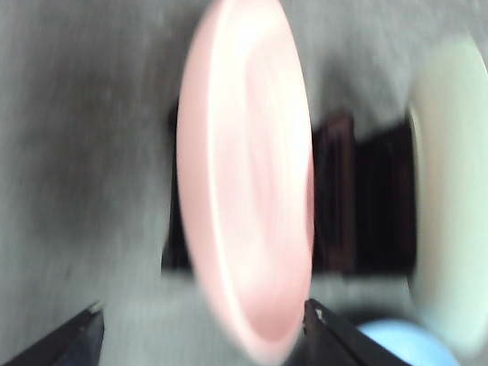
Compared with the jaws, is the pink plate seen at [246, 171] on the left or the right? Should be right.
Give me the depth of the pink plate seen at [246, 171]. Estimated at 257 millimeters.
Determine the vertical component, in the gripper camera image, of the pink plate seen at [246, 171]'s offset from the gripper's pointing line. Target offset 7 millimeters up.
